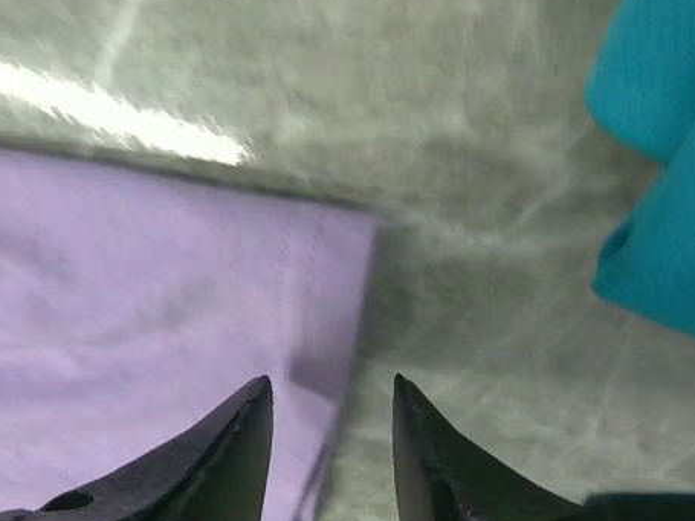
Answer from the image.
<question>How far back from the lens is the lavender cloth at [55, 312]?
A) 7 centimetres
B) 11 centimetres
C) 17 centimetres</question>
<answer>C)</answer>
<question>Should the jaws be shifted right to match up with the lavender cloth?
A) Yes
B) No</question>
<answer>B)</answer>
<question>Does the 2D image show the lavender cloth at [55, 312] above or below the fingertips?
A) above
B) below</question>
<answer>A)</answer>
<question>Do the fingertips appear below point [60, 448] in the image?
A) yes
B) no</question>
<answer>B)</answer>
